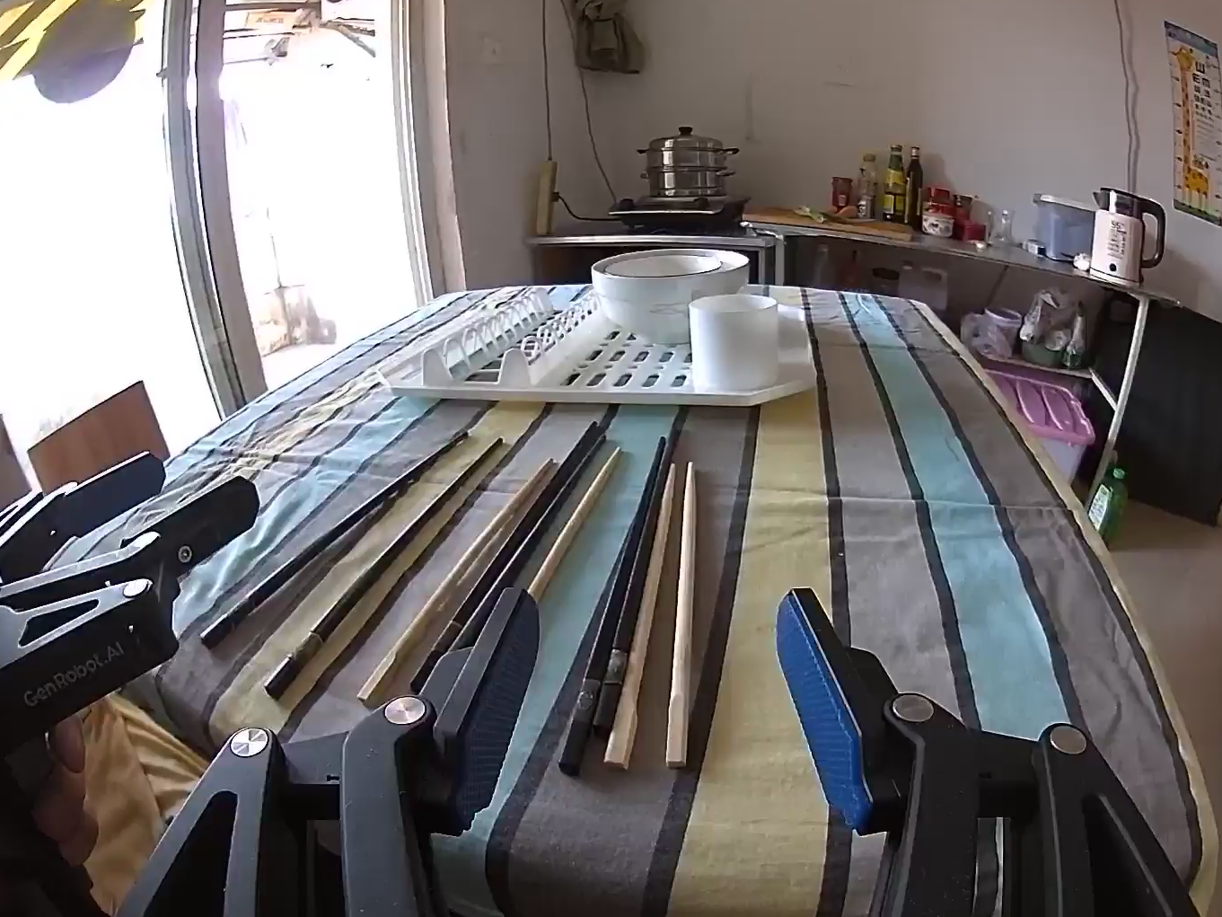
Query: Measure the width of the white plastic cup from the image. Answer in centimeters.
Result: Approx. 6.4 cm.
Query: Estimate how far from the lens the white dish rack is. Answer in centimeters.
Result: Approx. 43.2 cm.
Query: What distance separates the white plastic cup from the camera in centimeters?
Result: Approx. 38.4 cm.
